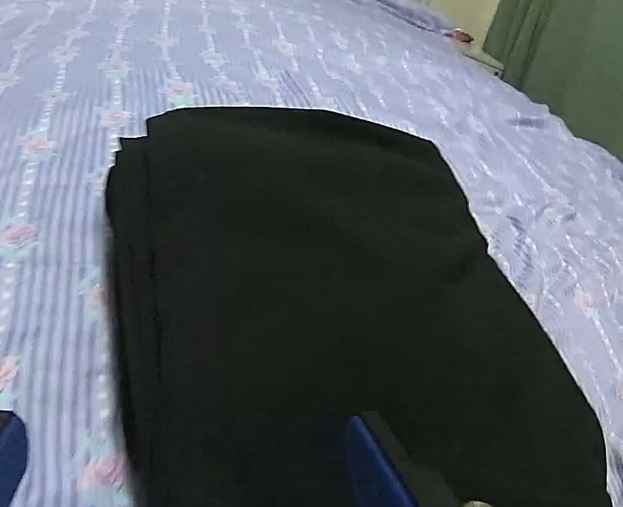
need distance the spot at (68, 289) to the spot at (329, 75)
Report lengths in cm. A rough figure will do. Approximately 43 centimetres
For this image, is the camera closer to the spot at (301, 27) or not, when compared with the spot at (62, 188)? No
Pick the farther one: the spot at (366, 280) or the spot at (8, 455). The spot at (366, 280)
